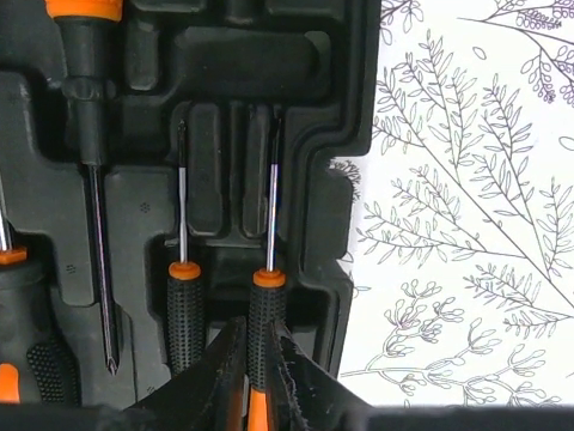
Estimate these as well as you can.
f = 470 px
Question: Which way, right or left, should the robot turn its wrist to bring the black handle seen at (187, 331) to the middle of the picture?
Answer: Left

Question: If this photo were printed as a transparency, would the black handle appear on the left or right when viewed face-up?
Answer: Left

